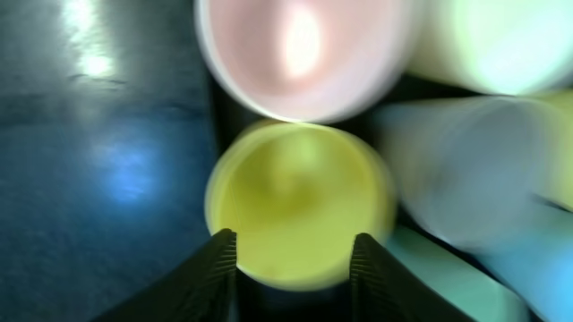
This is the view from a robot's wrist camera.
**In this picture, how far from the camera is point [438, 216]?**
I'd say 155 mm.

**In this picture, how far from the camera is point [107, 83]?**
I'd say 173 mm.

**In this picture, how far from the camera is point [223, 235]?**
I'd say 97 mm.

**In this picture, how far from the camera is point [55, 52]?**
I'd say 163 mm.

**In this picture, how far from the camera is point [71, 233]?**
I'd say 190 mm.

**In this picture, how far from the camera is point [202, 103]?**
I'd say 190 mm.

